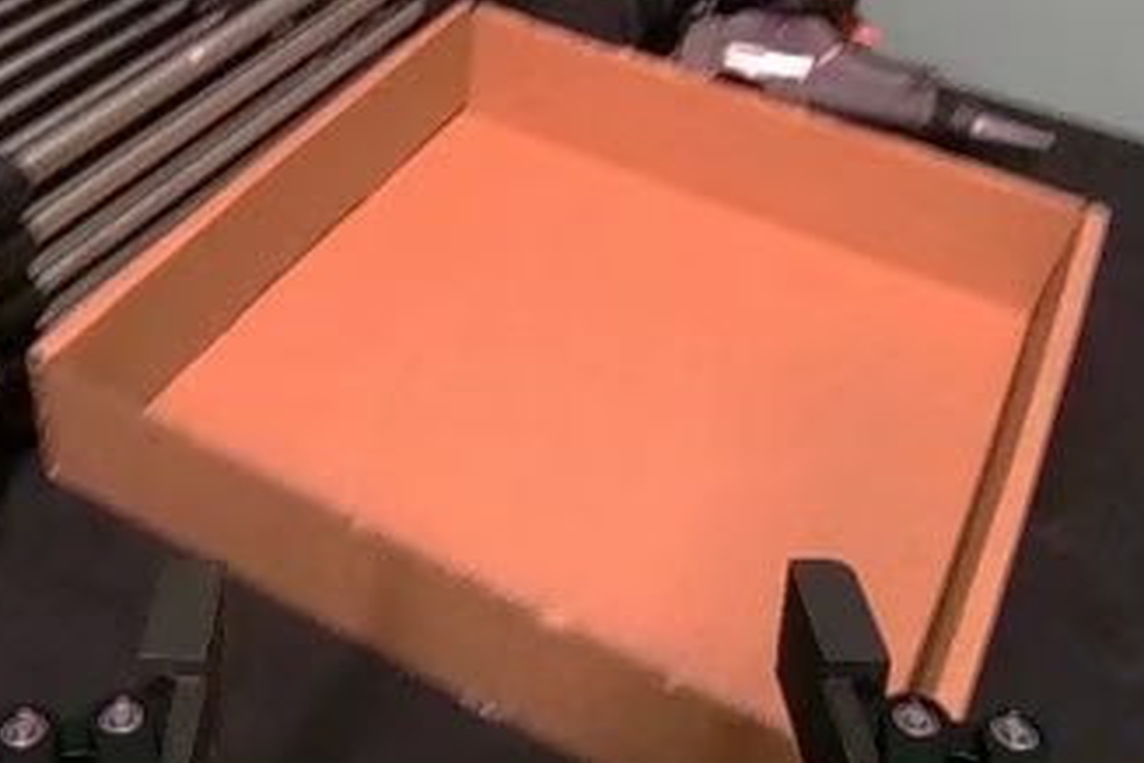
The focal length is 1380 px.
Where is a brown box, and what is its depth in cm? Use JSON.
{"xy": [572, 334], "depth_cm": 37.8}
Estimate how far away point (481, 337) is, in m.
0.37
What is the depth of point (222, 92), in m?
0.35
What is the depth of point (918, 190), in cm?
39.6
